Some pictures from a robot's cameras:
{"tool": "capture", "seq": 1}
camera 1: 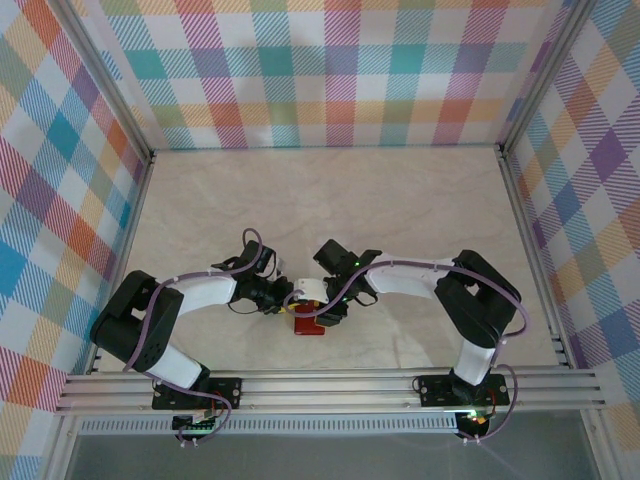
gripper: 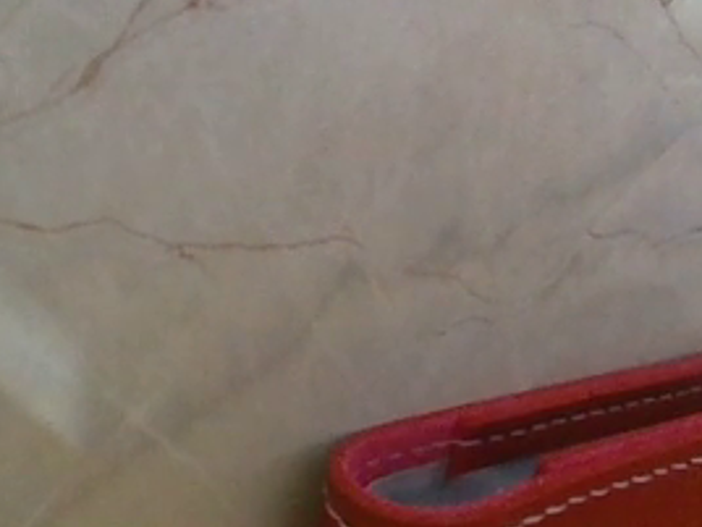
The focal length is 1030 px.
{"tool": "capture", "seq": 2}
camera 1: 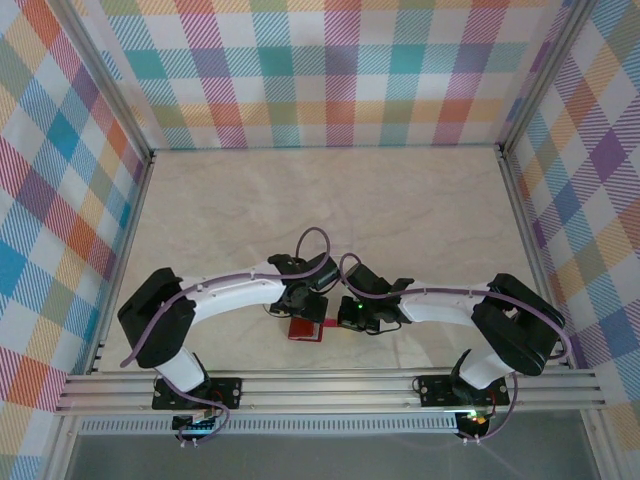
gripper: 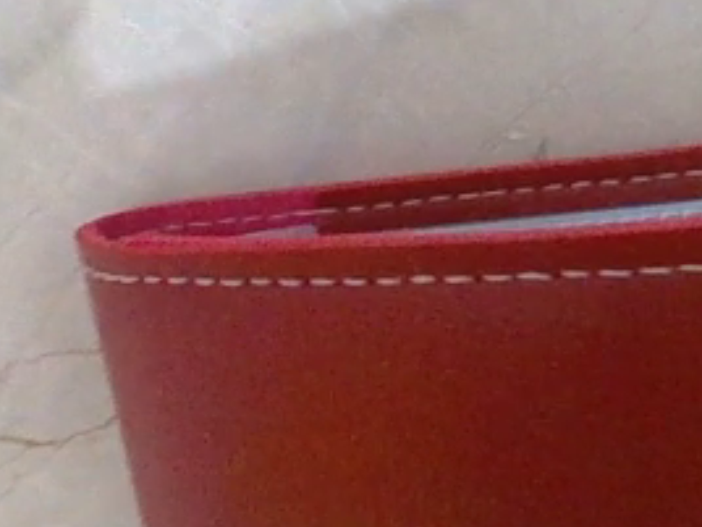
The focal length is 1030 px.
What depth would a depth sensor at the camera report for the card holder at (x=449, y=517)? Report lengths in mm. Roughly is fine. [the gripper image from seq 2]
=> 87 millimetres.
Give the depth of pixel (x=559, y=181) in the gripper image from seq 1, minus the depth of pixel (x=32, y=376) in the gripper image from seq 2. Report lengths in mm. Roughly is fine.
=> -29 millimetres.
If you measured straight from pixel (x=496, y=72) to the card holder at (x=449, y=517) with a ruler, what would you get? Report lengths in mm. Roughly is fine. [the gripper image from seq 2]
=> 49 millimetres.
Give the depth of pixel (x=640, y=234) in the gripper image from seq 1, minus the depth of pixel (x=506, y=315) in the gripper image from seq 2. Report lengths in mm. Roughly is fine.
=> 26 millimetres.
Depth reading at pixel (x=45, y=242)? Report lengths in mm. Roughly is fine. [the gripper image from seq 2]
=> 118 millimetres.
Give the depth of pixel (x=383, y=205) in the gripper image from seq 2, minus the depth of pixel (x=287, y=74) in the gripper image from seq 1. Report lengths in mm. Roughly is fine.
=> 42 millimetres.
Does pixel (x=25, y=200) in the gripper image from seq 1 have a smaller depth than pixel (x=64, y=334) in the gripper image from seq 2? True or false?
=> True.
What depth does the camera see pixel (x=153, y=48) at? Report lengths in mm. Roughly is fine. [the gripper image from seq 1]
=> 63 millimetres.
